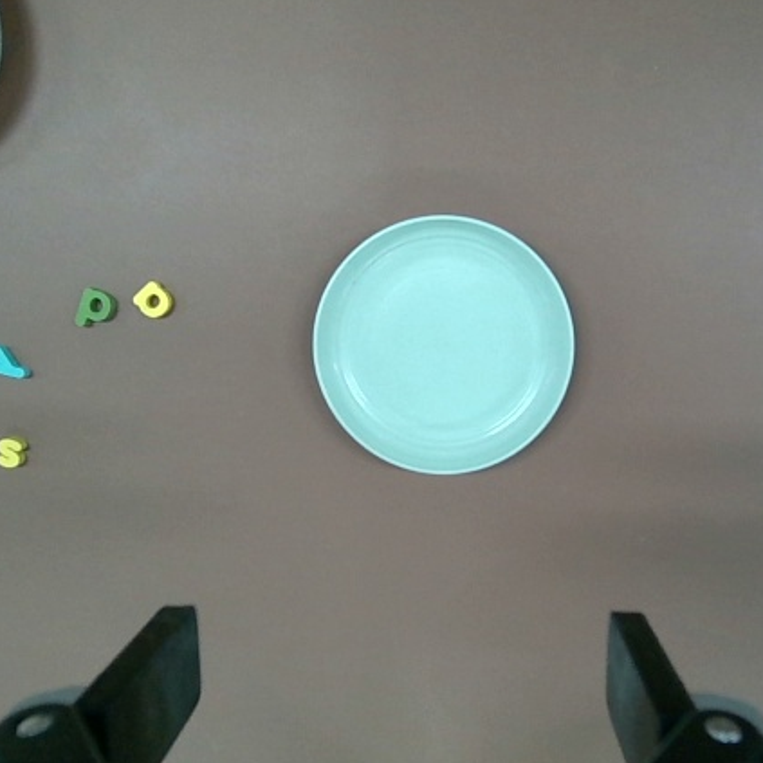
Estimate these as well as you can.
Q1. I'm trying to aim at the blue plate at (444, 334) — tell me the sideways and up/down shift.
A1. Right: 0.6 cm; up: 4.4 cm

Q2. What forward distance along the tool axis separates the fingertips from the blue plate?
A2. 39.6 cm

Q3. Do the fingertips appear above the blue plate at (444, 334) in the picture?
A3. No

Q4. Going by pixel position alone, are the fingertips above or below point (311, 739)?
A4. Above

